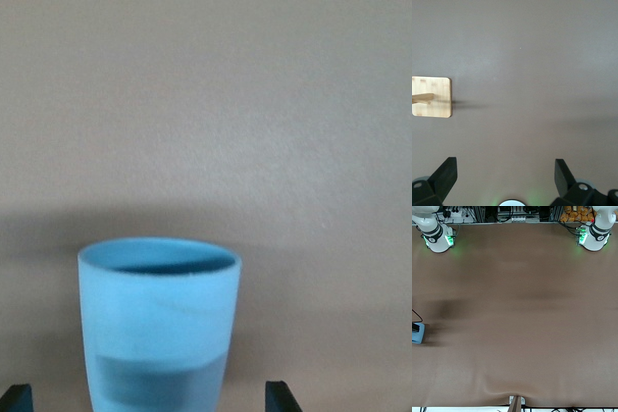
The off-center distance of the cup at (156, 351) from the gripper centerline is 0.3cm to the right.
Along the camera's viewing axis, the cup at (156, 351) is 16.6cm out.
